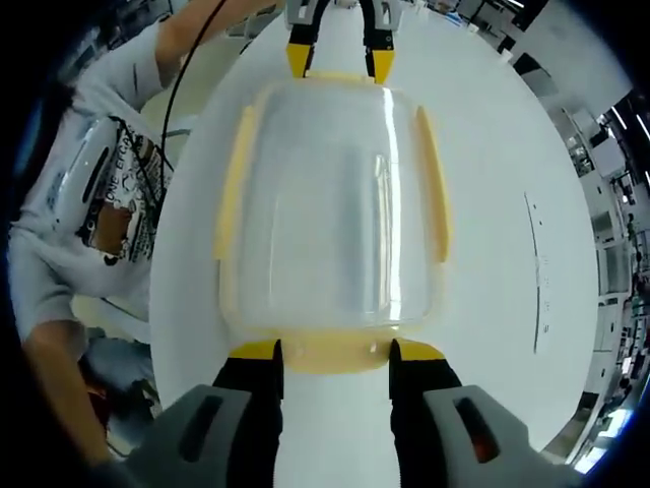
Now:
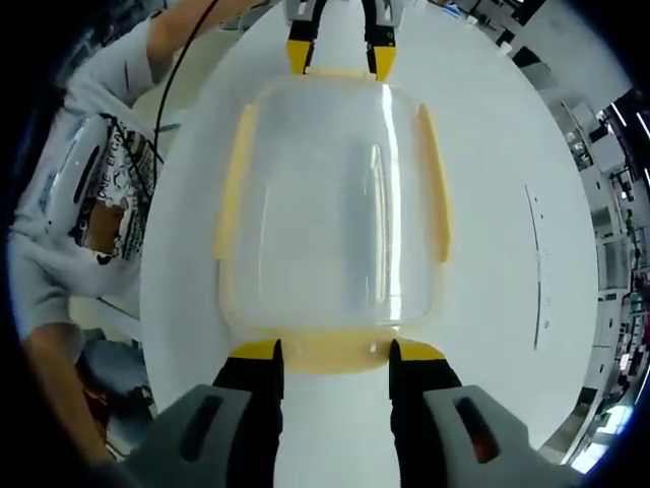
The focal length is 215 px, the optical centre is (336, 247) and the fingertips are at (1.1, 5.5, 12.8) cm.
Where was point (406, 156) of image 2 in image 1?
[405, 158]
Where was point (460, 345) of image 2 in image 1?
[460, 346]
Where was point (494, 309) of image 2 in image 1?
[494, 314]
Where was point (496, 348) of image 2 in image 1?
[496, 352]
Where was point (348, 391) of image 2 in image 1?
[348, 391]
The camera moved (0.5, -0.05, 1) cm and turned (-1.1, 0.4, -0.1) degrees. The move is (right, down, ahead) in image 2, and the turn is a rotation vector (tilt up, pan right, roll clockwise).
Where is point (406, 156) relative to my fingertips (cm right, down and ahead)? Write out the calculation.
Same point in image 1: (405, 158)
Lens distortion: small
Without the rotation = (405, 158) rotated by (1.1, -0.4, 0.1) degrees = (404, 153)
Shift in y = 153 - 156 = -3 px, too small to triangulate
Depth by eye ≈ 22.9 cm
Right of the camera ≈ 8.3 cm
Down from the camera ≈ -10.8 cm
From the fingertips = (right, down, depth) - fingertips = (8.3, -10.8, 22.9) - (1.1, 5.5, 12.8) = (7.2, -16.3, 10.1) cm
Between the fingers? no
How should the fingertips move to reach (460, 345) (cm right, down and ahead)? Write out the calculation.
Same point in image 1: (460, 346)
Lens distortion: too large to triangulate
Depth by eye ≈ 19.5 cm
Right of the camera ≈ 14.0 cm
Down from the camera ≈ 11.0 cm
From the fingertips = (right, down, depth) - fingertips = (14.0, 11.0, 19.5) - (1.1, 5.5, 12.8) = (12.9, 5.5, 6.7) cm
Between the fingers? no
